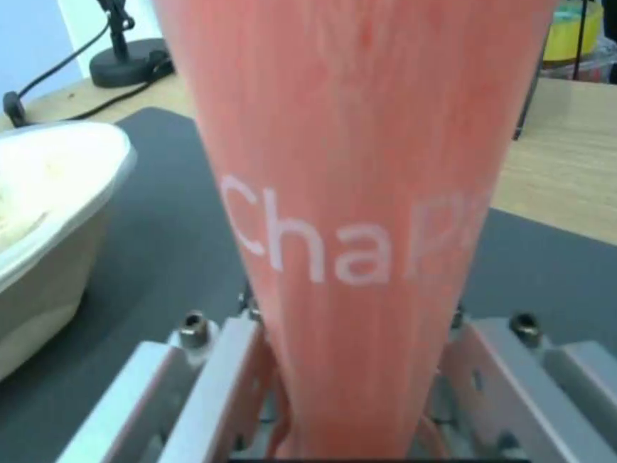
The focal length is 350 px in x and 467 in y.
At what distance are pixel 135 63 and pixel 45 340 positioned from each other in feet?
1.467

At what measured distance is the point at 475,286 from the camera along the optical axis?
20.8 centimetres

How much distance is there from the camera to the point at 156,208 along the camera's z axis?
298 millimetres

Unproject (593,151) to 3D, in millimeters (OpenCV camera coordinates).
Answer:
(249, -53, 302)

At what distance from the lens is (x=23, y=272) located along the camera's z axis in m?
0.146

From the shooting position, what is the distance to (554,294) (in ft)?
0.652

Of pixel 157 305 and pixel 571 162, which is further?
pixel 571 162

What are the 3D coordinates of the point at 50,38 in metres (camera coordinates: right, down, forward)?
(-0.670, -0.374, 0.880)

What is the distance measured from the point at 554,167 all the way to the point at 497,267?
0.129 meters

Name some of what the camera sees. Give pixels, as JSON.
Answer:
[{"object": "cup", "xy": [361, 156]}]

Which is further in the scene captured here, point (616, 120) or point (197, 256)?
point (616, 120)

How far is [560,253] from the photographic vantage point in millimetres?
220

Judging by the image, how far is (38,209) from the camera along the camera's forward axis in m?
0.234

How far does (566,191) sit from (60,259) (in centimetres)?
34.1

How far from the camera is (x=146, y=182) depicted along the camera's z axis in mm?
329

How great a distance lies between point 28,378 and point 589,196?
0.387 metres

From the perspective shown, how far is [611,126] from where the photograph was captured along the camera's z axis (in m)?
0.331

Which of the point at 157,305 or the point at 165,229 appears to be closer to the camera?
the point at 157,305
